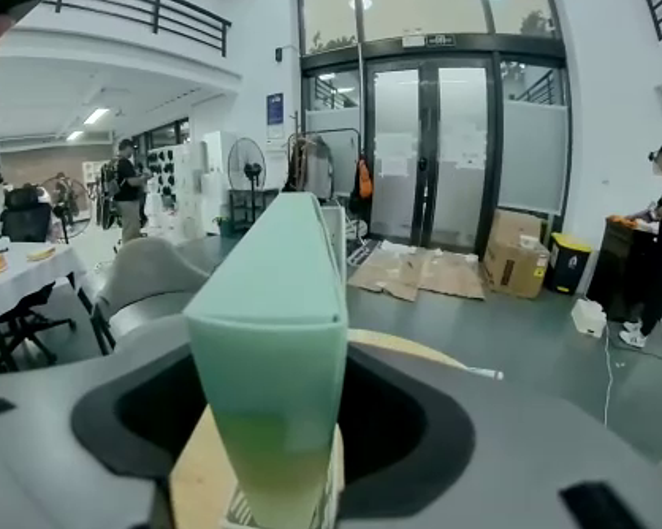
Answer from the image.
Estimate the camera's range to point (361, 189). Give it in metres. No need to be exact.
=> Its depth is about 2.61 metres.
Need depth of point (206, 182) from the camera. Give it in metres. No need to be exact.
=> Close to 3.10 metres.
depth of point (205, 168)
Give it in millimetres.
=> The camera is 3190 millimetres from point (205, 168).
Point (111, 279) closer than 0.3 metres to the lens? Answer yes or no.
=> No
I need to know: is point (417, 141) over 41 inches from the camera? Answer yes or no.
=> Yes
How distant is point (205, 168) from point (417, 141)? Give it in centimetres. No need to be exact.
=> 308 centimetres
